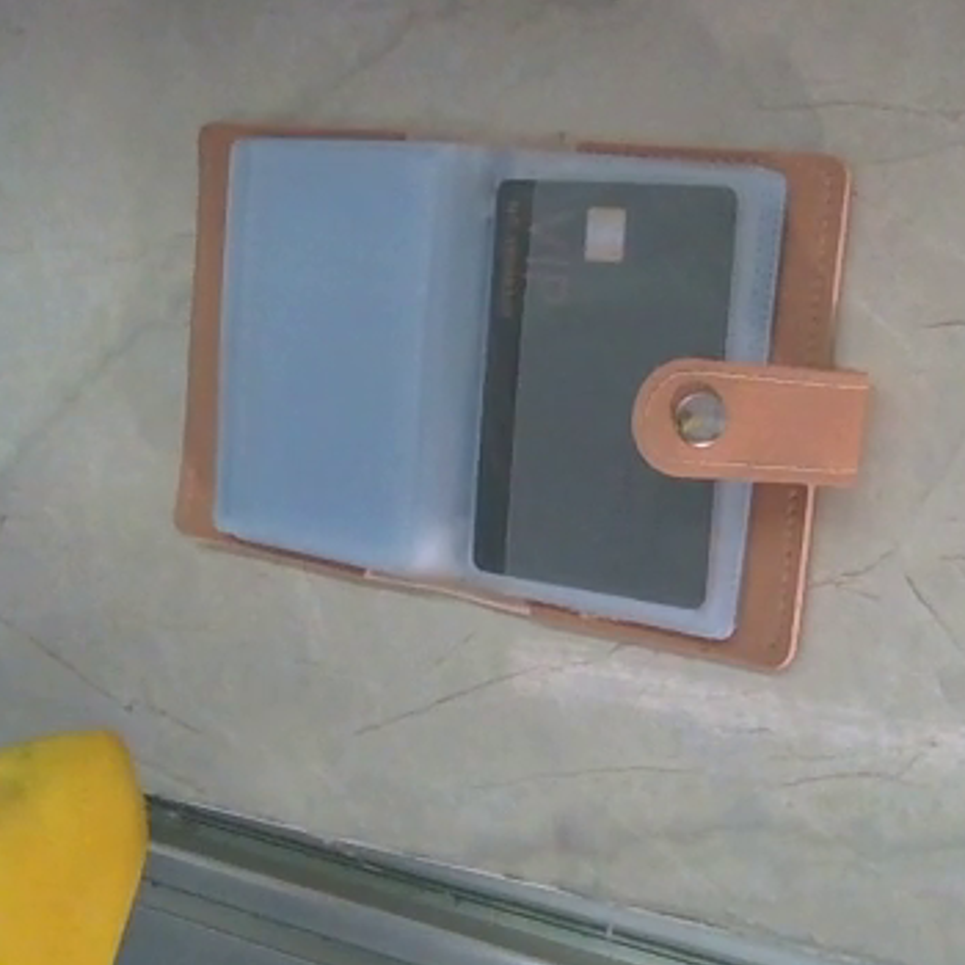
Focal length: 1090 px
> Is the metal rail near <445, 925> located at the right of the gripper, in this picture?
no
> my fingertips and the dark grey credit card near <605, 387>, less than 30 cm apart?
yes
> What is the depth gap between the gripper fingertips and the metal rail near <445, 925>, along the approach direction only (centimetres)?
10.5 cm
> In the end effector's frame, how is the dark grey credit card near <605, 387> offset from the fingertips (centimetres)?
0.6 cm to the left / 2.9 cm down / 13.3 cm forward
